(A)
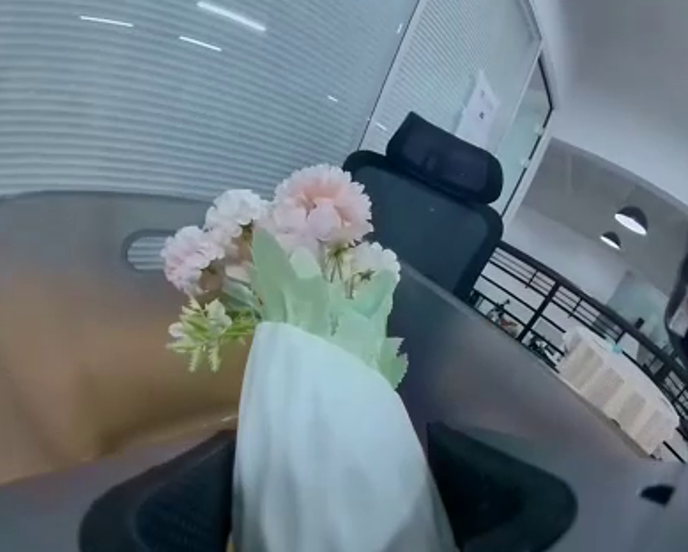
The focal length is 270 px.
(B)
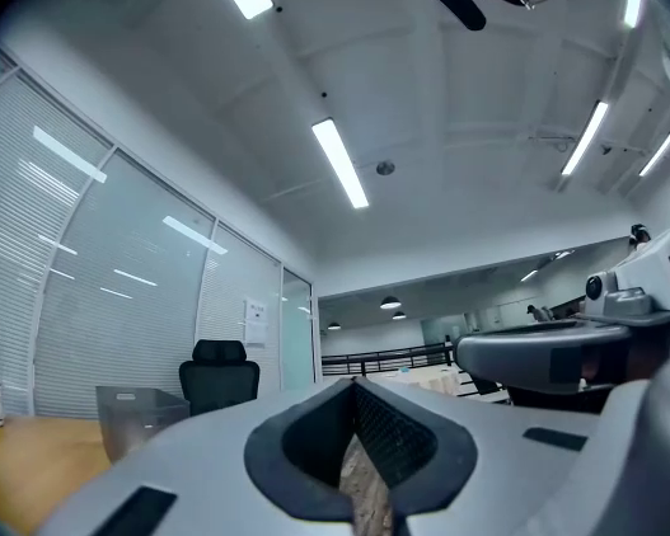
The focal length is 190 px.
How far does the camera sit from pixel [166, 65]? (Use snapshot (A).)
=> That's 0.42 m.
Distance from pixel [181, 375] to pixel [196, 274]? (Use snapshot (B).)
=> It's about 0.79 m.
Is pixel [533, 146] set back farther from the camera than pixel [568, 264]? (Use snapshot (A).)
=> nope
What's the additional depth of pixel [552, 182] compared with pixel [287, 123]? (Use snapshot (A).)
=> Looks like 4.11 m.
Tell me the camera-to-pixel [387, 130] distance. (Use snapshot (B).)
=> Approximately 2.11 m.
